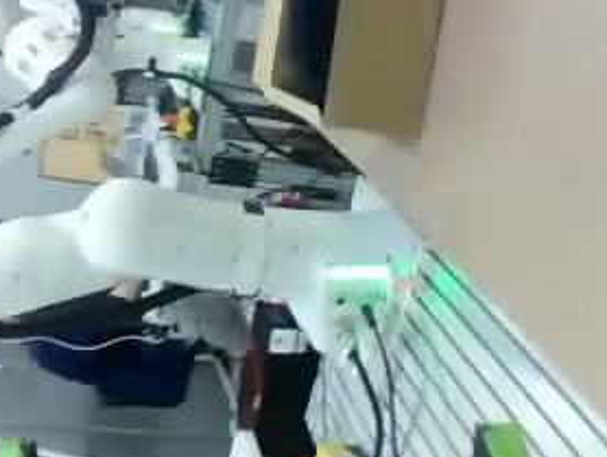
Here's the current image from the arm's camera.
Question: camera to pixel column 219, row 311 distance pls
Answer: 2.920 m.

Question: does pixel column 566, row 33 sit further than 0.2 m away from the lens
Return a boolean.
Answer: True

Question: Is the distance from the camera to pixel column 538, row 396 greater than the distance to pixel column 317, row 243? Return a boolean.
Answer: False

